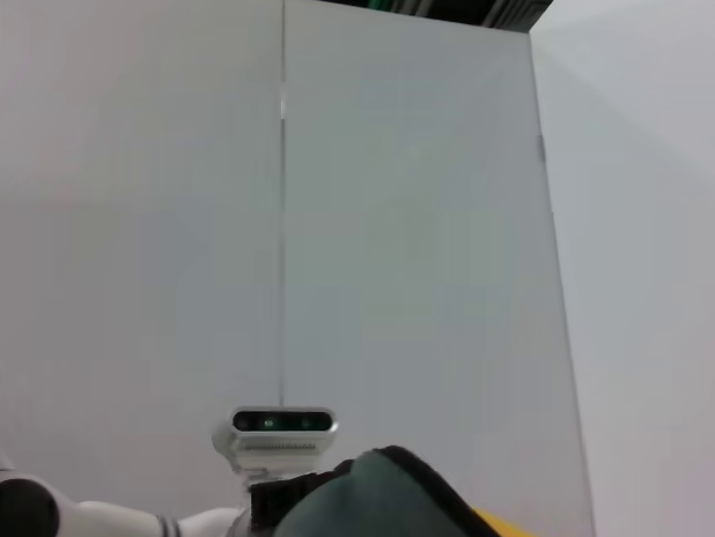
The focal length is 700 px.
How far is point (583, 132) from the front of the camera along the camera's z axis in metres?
0.967

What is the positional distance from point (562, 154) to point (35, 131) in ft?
2.271

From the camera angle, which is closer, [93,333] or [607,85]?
[93,333]

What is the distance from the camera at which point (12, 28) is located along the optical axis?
86.8 cm

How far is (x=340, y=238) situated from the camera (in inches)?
35.48

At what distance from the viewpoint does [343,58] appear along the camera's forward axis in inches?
38.78

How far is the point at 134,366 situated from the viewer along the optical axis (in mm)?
786

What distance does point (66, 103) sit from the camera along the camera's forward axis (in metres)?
0.857

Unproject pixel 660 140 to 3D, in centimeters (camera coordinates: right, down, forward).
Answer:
(36.3, -15.4, 84.2)

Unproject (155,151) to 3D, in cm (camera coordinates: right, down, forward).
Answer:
(-24.8, -14.4, 87.0)

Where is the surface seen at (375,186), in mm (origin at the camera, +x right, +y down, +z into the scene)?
(24, -110, 938)

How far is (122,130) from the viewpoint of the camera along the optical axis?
866 mm

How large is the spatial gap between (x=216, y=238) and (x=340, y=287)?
0.536 ft

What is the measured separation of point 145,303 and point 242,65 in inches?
13.70

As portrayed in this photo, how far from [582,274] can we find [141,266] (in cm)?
56.4

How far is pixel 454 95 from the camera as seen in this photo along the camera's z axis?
1018mm

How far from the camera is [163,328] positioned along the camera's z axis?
31.81 inches

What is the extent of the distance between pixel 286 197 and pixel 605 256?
1.373 ft

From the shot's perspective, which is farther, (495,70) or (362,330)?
(495,70)

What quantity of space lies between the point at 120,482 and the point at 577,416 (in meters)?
0.560
